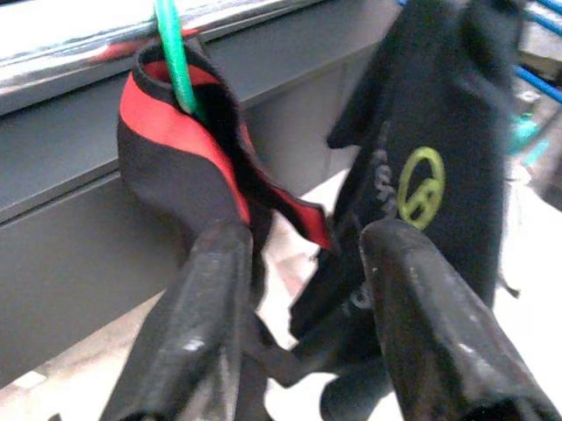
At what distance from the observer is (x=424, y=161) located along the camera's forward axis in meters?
0.330

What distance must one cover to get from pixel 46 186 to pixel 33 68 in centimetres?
35.7

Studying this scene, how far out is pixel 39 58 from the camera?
96 millimetres

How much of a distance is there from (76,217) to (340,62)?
44.8cm

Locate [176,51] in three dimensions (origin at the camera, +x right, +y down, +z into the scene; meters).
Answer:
(-0.032, -0.047, 0.105)

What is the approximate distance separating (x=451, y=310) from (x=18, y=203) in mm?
448

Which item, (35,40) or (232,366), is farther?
(35,40)

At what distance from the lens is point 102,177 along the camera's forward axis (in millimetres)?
427

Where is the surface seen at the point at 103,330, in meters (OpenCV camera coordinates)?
(-0.404, 0.270, 0.795)

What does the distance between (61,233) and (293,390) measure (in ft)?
1.968

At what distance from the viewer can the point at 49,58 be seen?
0.097 metres

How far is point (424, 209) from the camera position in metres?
0.330

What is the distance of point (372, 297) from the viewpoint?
3.69 inches

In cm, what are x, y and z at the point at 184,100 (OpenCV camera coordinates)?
(-3.2, -3.5, 11.5)

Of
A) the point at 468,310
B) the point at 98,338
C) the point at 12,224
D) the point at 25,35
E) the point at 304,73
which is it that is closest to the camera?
the point at 468,310

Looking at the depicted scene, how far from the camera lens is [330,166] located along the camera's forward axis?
857 mm

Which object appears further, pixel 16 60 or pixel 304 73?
pixel 304 73

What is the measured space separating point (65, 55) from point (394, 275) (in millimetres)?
104

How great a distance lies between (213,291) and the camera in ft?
0.208

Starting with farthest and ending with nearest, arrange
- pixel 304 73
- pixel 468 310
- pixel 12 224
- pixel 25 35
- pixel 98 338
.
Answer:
pixel 98 338
pixel 304 73
pixel 12 224
pixel 25 35
pixel 468 310

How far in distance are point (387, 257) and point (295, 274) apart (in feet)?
2.921

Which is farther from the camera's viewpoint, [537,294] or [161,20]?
[537,294]

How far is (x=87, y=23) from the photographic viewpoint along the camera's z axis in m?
0.098
